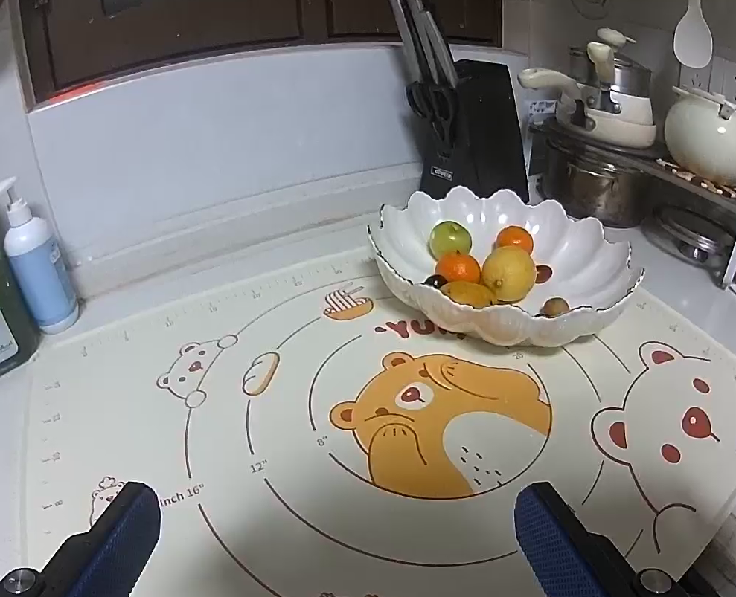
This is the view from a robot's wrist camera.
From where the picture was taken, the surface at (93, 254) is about 0.496m away.
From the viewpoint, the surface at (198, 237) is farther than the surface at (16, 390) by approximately 0.196m.
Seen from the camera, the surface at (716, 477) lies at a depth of 0.270m.
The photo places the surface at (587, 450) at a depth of 0.306m.
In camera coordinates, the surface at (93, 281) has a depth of 0.498m.
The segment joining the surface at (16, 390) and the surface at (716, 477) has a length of 0.653m.
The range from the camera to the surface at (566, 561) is 0.077m.
